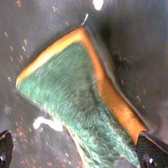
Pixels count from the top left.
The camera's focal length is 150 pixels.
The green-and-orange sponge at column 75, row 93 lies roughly 3.1 centimeters from the fingertips.
